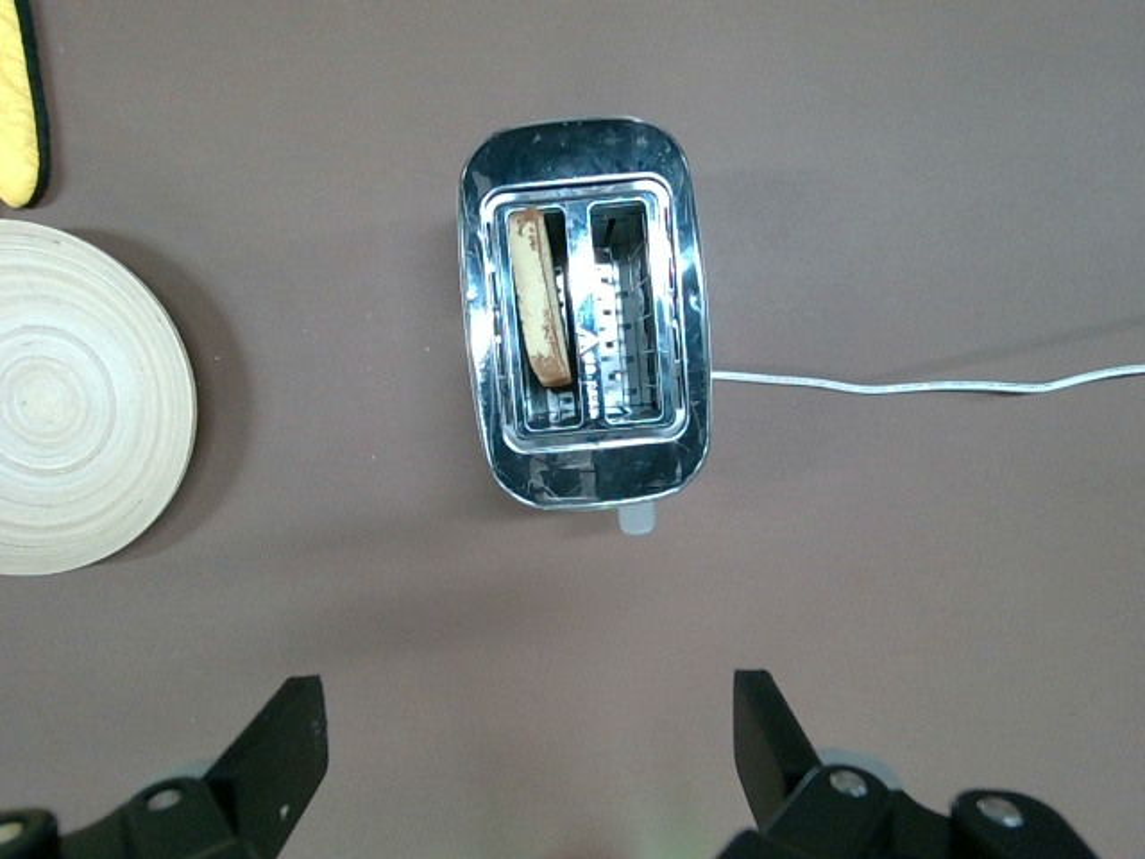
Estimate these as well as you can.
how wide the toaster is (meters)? roughly 0.158 meters
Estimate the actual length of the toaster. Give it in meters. roughly 0.249 meters
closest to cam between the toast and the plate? the toast
